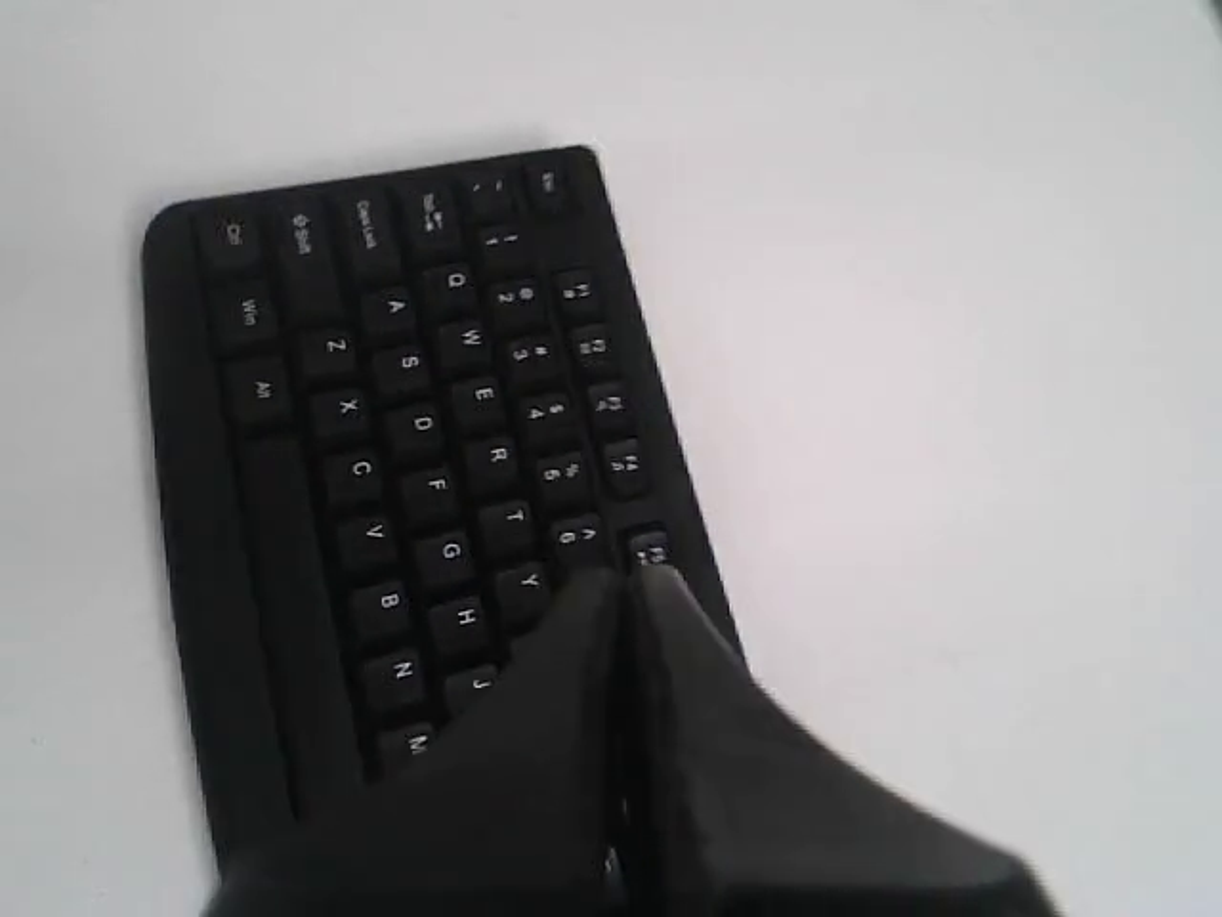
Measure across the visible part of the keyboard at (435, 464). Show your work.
Real span: about 14.5 cm
Edges: (164, 544), (662, 398)
Span in pixels = sqrt((662 - 164)^2 + (544 - 398)^2) = 519 px
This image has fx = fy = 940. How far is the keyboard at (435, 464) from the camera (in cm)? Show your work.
Depth = focal length * real span / span in pixels = 940 * 14.5 / 519 = 26.3 cm
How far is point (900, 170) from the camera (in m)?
0.349
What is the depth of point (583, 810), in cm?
6.4
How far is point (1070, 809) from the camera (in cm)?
29.7
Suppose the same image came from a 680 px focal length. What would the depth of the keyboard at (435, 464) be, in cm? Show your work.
Depth = focal length * real span / span in pixels = 680 * 14.5 / 519 = 19.0 cm
